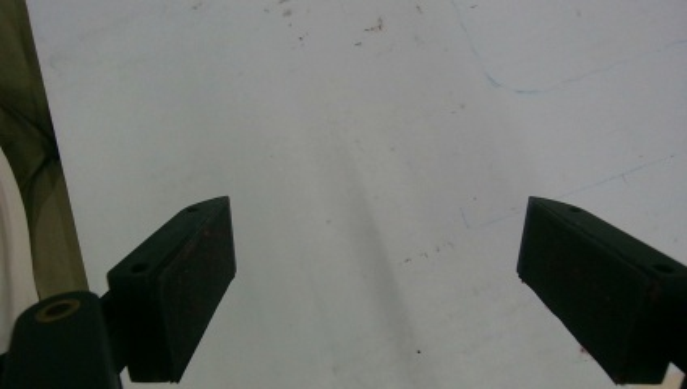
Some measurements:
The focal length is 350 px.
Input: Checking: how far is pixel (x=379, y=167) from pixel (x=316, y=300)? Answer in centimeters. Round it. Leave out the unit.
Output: 10
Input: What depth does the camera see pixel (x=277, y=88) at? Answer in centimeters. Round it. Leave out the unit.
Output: 25
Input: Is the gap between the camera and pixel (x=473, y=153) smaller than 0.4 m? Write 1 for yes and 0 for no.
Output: 1
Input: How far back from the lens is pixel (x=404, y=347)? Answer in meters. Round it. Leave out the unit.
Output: 0.22
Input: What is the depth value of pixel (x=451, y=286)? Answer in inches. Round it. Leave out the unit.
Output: 9
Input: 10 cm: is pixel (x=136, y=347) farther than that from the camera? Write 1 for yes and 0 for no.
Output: 0
